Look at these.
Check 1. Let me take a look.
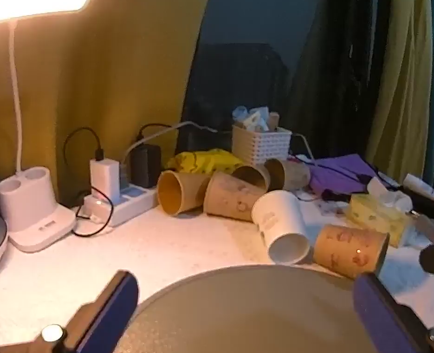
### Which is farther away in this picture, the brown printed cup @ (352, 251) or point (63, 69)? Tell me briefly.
Farther: point (63, 69)

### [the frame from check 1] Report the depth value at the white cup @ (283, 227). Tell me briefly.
Close to 33.1 centimeters.

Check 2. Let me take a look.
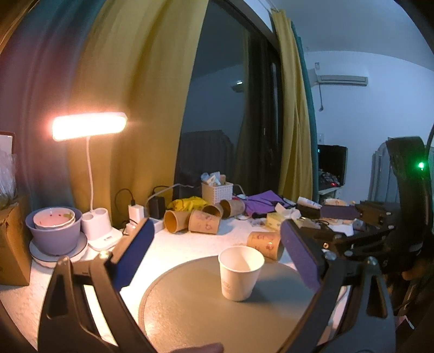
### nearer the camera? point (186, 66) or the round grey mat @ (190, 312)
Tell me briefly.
Should be the round grey mat @ (190, 312).

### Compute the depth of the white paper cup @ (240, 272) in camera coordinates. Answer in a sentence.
The white paper cup @ (240, 272) sits about 20.1 centimeters away.

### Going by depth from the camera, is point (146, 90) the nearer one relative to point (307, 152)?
Yes

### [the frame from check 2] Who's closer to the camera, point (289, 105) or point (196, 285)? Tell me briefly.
Closer: point (196, 285)

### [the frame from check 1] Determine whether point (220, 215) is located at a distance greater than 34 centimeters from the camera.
Yes

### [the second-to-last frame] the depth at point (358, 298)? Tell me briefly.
9.9 centimeters from the camera.

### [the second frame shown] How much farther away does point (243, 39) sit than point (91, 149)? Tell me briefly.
Around 82.3 centimeters deeper.

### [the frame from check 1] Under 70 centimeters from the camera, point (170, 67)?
Yes

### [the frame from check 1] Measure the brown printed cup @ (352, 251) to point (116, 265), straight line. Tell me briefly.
Approximately 27.8 centimeters.

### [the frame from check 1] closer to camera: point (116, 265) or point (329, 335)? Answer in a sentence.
Point (329, 335) sits closer.

